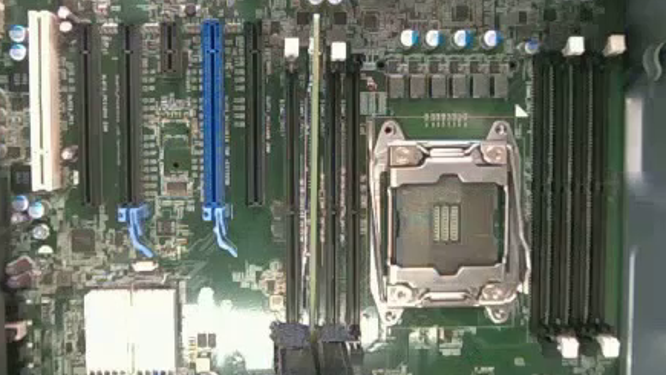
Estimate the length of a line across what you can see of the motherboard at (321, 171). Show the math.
True span ≈ 31.2 cm
Opposite edges: (4, 173), (621, 171)
Span in pixels = √((621 - 4)² + (173 - 171)²) = 617 px
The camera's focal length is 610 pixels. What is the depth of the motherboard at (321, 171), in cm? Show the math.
Depth = focal length · true span / span in pixels = 610 · 31.2 / 617 = 30.8 cm
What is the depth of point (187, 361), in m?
0.306
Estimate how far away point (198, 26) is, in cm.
29.9
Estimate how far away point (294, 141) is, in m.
0.302
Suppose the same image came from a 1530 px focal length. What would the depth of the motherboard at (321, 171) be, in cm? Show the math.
Depth = focal length · true span / span in pixels = 1530 · 31.2 / 617 = 77.4 cm
